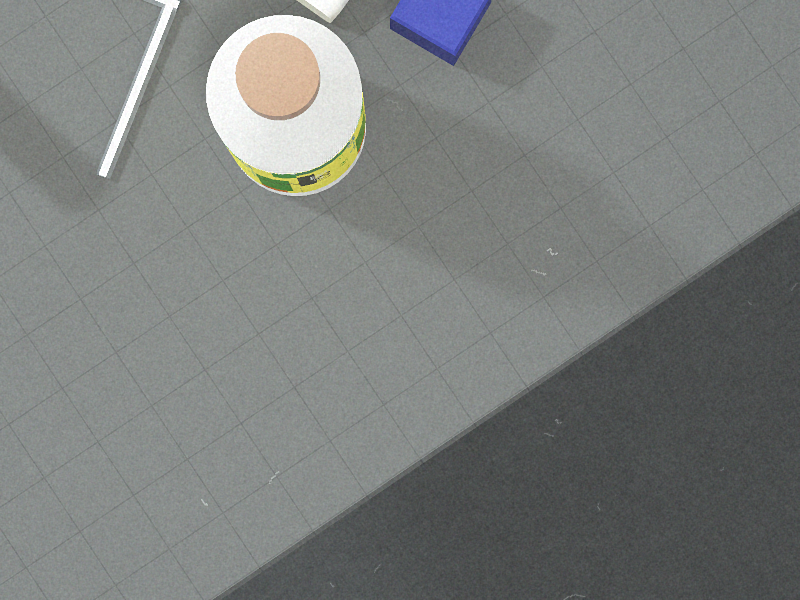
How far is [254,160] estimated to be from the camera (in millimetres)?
882

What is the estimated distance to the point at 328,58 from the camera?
86.8cm

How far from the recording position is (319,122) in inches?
34.09

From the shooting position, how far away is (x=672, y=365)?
1.711m

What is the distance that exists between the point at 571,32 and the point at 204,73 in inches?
6.15

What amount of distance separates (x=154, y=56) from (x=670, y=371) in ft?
2.614

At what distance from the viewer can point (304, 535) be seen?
0.984 metres

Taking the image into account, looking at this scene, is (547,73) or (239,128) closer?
(239,128)

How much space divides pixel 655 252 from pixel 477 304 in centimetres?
7.8

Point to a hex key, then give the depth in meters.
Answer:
(138, 85), 0.988 meters

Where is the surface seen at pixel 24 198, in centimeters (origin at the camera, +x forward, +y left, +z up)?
(99.1, 15.8, 4.3)

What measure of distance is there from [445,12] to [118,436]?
0.733 ft

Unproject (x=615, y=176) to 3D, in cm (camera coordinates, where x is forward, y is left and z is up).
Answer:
(99.1, -9.1, 5.2)

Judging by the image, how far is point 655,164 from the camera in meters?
0.992

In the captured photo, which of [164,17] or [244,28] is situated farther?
[164,17]

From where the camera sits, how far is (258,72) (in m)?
0.838

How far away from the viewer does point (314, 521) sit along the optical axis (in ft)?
3.230
